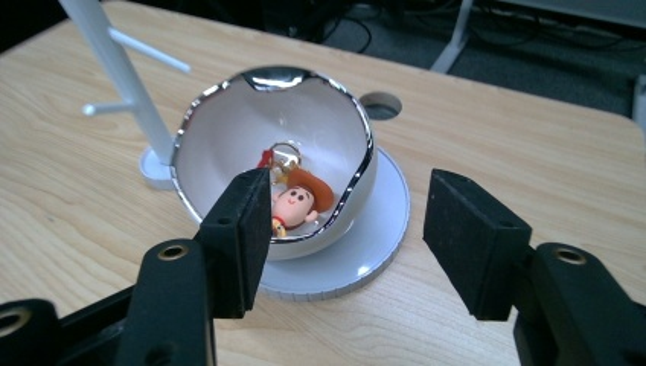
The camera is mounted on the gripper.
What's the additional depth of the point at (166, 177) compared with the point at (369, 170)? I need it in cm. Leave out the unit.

10.2

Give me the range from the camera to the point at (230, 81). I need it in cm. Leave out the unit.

22.6

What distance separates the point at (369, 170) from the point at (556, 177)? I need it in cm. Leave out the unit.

20.5

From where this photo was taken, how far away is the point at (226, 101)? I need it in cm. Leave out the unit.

24.1

